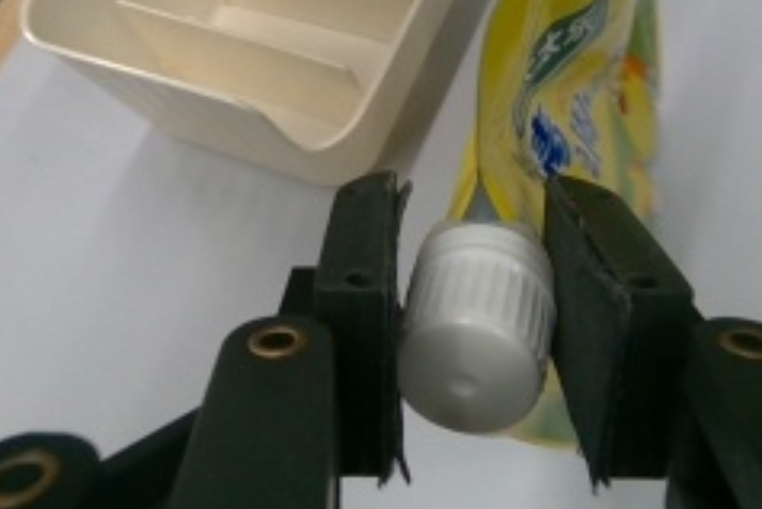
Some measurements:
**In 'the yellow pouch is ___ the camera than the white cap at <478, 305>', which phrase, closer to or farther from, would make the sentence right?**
farther from

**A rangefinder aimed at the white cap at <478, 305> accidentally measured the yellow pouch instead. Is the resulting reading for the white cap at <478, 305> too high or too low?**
too high

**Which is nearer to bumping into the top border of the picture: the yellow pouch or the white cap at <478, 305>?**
the yellow pouch

